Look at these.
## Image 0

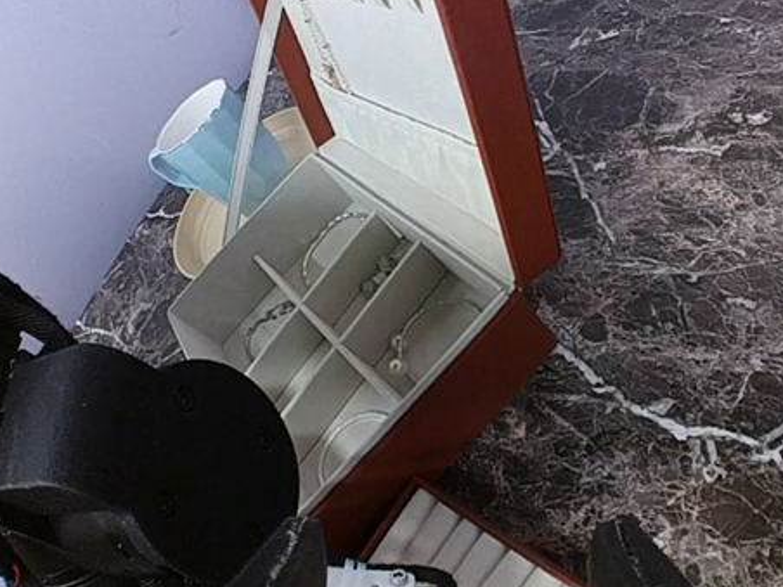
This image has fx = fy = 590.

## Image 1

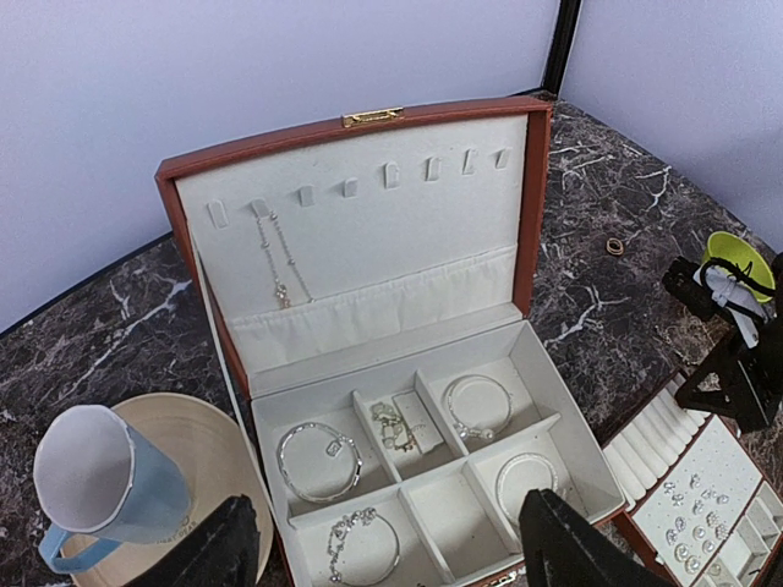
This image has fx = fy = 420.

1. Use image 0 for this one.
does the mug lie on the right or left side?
left
